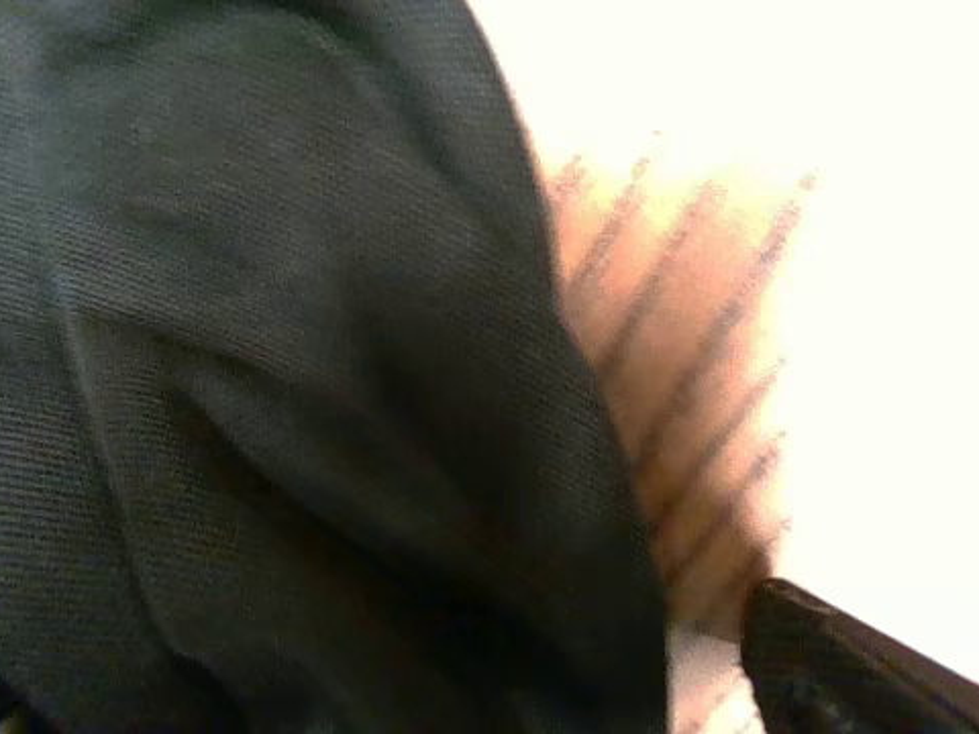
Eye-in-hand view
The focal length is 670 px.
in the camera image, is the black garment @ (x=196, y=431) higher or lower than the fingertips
higher
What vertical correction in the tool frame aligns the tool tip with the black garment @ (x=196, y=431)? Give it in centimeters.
up 2.7 cm
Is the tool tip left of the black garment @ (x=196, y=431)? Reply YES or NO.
NO
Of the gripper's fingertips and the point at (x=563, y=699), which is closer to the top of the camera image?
the gripper's fingertips
